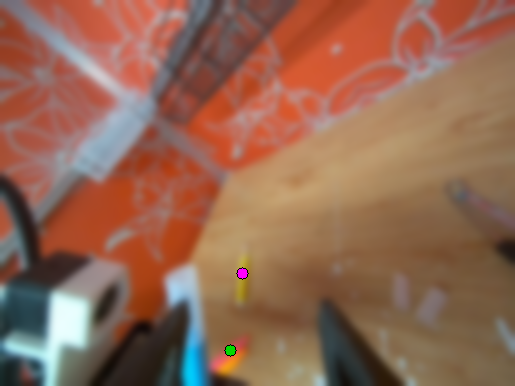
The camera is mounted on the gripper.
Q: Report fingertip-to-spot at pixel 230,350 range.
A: 368 millimetres
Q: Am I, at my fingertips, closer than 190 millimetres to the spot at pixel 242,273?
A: No
